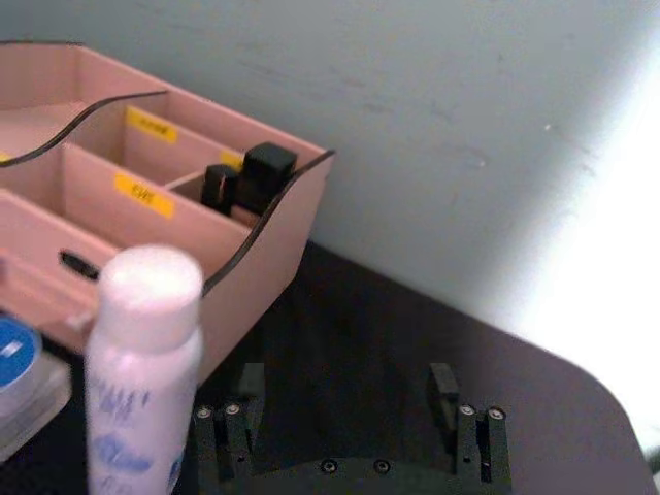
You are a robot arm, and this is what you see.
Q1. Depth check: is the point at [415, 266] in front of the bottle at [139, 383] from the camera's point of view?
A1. No

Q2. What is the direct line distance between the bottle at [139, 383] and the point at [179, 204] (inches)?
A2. 5.8 inches

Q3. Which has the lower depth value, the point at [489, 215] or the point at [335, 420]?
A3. The point at [335, 420]

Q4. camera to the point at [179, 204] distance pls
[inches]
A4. 10.7 inches

